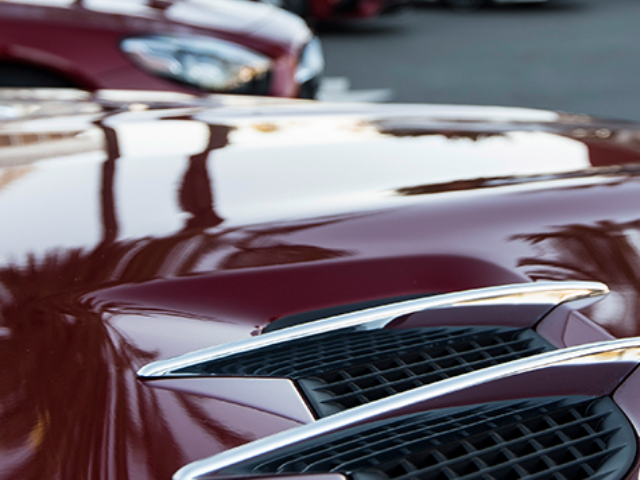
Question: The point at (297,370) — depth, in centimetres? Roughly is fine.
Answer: I'd say 95 cm.

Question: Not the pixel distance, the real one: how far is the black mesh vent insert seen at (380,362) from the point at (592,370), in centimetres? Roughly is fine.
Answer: Around 14 cm, point to point.

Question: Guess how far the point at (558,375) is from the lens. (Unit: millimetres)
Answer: I'd estimate 920 mm.

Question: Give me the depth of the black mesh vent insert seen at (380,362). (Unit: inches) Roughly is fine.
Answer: I'd say 38 in.

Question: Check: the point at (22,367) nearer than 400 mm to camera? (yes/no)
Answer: No.

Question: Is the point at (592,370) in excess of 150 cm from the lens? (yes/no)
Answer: No.

